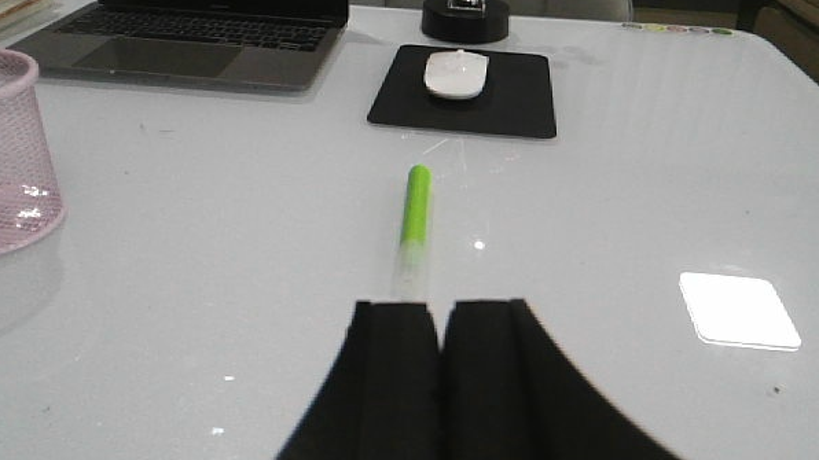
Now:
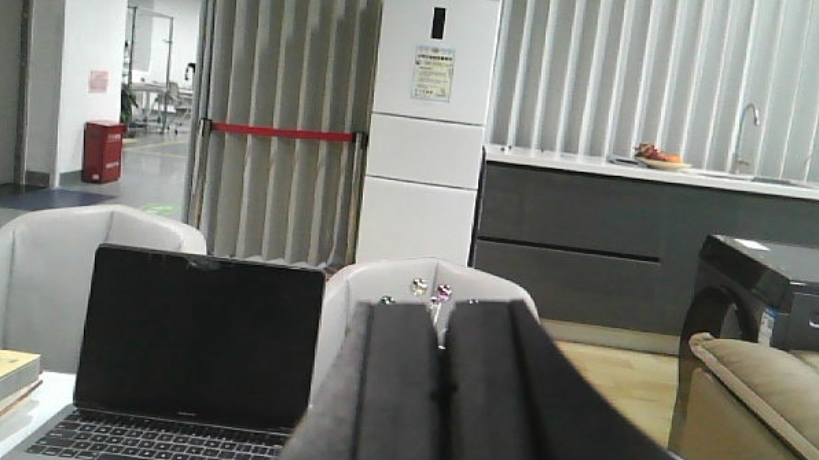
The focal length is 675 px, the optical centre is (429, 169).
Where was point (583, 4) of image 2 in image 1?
out of view
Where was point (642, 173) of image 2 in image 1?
out of view
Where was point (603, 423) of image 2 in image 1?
on the gripper
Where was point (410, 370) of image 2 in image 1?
on the gripper
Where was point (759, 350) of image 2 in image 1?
out of view
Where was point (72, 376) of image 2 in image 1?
out of view
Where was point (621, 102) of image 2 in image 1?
out of view
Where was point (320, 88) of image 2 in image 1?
out of view
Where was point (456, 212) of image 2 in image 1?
out of view
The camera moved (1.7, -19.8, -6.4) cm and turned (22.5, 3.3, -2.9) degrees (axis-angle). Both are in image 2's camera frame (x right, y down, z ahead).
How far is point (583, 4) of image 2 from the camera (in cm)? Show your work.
Match in image 1: out of view, so can't triangulate
Depth by eye ≈ 395.7 cm
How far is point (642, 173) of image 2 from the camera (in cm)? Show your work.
Match in image 1: out of view, so can't triangulate
Depth by eye ≈ 342.6 cm
